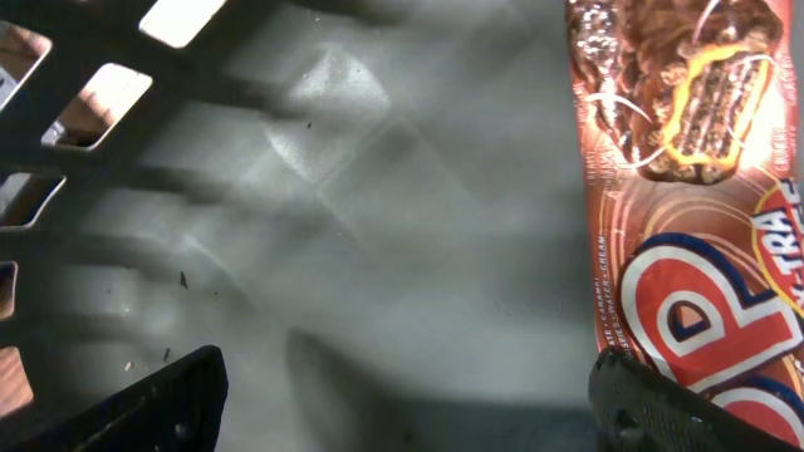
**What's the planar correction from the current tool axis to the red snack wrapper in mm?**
right 59 millimetres; up 63 millimetres

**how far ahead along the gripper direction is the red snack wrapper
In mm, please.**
18 millimetres

